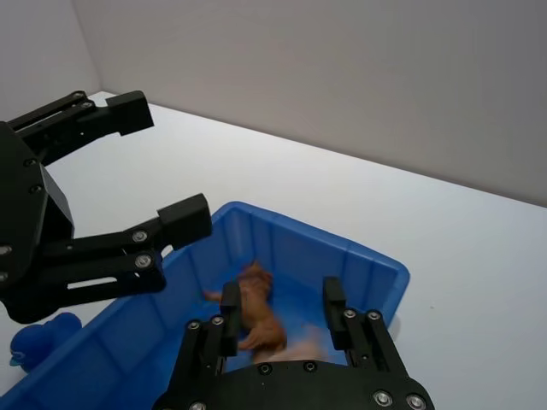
sensor-to-pale pink pig seen at (305,346) distance = 0.287 metres
the reddish-brown lion seen at (257,312) z-depth = 0.288 metres
depth to pixel (158,105) = 0.707 metres
